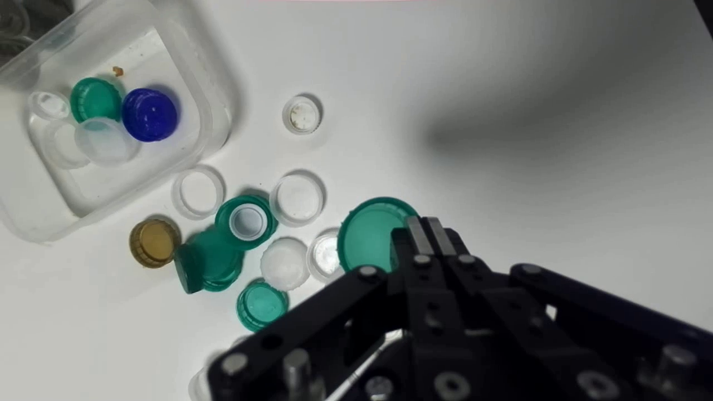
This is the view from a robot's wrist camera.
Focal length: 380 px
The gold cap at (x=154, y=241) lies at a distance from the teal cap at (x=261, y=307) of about 105 mm.
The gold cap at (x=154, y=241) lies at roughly 317 mm from the camera.
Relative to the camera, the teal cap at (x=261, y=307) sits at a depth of 310 mm.
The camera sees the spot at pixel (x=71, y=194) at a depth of 328 mm.
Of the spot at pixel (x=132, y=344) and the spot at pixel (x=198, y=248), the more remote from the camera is the spot at pixel (x=132, y=344).
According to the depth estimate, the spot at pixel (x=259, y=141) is 295 mm from the camera.
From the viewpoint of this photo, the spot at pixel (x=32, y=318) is 355 mm away.
